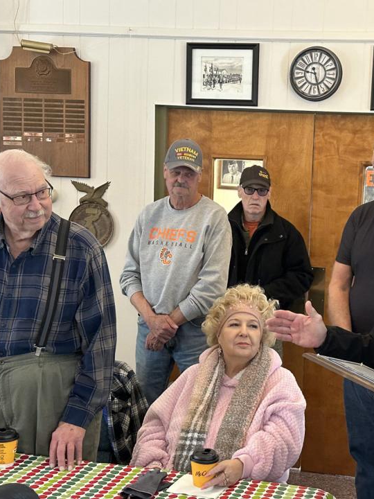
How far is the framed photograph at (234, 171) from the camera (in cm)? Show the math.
Opposite edges: (213, 164), (263, 166)
Real size ≈ 27.0 cm
Size in the image = √((263 - 213)² + (166 - 164)²) = 50 px
Focal length ≈ 660 px
Depth = focal length · real size / size in the image = 660 · 27.0 / 50 = 356.4 cm
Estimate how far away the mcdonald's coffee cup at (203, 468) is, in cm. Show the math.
Opposite edges: (203, 448), (203, 488)
Real size ≈ 9.9 cm
Size in the image = 488 - 448 = 40 px
Depth = focal length · real size / size in the image = 660 · 9.9 / 40 = 163.3 cm
